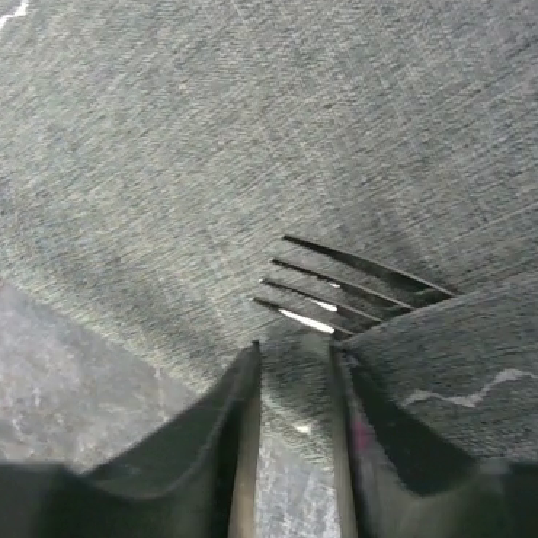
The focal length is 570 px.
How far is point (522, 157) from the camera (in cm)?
11.7
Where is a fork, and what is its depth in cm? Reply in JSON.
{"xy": [368, 307], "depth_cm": 14.5}
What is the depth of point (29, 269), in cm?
21.1
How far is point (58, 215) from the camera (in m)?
0.20
